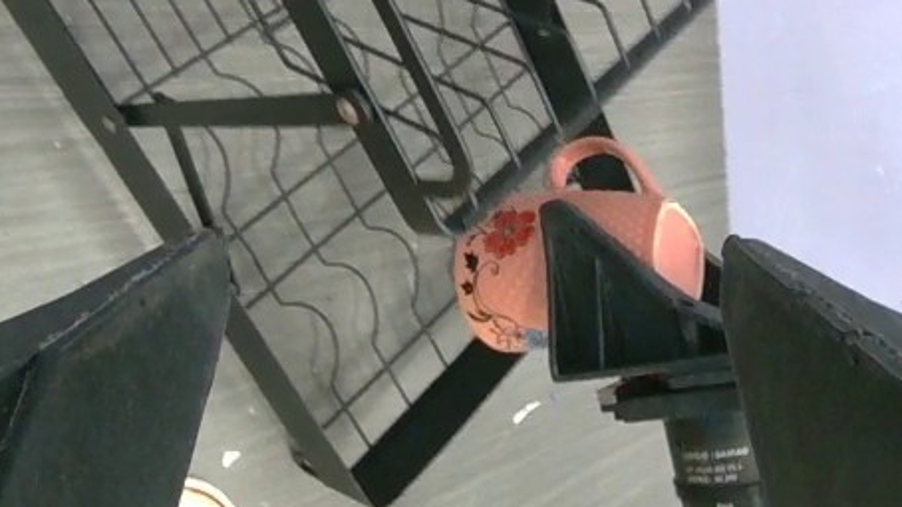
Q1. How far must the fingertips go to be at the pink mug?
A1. Roughly 0.270 metres.

